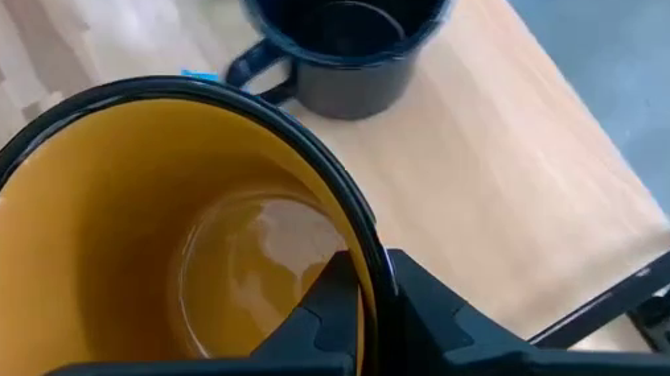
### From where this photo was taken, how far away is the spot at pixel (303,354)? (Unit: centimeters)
Estimated at 5.8cm.

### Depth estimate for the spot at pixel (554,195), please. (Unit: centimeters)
It's roughly 27.1cm from the lens.

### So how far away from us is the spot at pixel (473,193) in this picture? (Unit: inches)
Looks like 10.7in.

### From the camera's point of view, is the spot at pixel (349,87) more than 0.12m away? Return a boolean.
true

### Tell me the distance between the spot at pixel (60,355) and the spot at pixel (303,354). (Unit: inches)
They're about 3.6in apart.

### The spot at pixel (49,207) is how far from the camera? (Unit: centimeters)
About 10.9cm.

